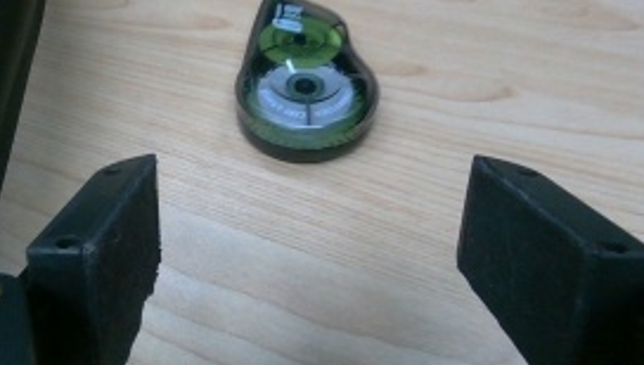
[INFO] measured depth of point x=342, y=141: 168 millimetres
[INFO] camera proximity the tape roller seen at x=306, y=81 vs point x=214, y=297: Point x=214, y=297
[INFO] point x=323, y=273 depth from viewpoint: 149 millimetres
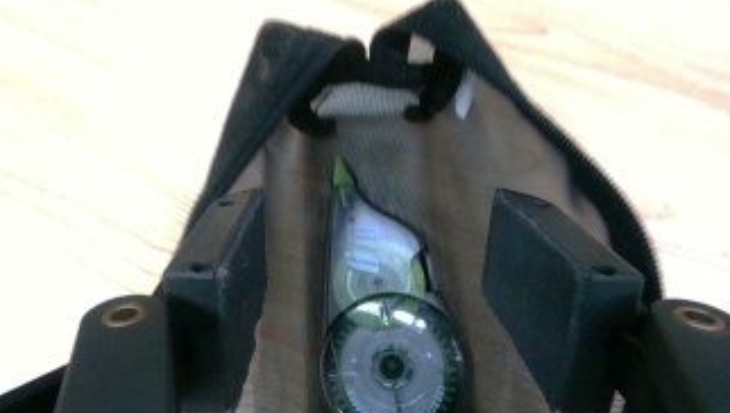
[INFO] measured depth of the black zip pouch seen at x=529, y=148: 201 millimetres
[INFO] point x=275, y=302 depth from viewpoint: 179 millimetres
